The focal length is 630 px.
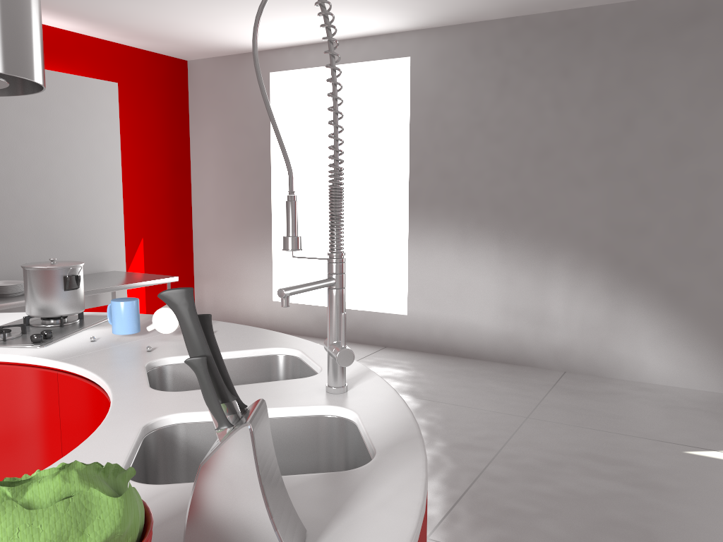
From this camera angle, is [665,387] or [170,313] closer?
[170,313]

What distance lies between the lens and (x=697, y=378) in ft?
13.9

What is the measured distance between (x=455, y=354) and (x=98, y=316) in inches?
133

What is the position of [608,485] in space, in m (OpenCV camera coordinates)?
(1.13, 0.98, 2.86)

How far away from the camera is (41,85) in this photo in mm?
2066

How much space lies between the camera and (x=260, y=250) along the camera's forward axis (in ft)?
19.5

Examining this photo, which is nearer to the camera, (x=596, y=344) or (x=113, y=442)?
(x=113, y=442)

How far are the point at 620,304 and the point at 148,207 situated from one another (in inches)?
163

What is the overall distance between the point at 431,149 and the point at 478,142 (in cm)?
39

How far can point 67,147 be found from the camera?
4.73 m

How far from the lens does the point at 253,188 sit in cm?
591

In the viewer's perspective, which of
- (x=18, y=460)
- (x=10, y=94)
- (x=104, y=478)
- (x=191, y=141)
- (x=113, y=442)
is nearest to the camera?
(x=104, y=478)

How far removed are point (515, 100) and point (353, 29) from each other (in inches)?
55.0

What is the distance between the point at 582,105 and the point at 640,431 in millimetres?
2255

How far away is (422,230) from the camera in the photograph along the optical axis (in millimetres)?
5110

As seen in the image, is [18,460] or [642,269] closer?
[18,460]

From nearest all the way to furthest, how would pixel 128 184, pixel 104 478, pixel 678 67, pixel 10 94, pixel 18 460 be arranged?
1. pixel 104 478
2. pixel 18 460
3. pixel 10 94
4. pixel 678 67
5. pixel 128 184

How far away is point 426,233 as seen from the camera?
201 inches

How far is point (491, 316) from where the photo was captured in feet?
16.1

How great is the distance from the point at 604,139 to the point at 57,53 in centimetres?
420

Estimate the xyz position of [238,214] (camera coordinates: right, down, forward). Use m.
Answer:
(-1.18, -0.55, 6.03)

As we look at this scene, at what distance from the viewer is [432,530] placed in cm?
247

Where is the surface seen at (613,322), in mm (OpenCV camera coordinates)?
(1796, 365, 4467)
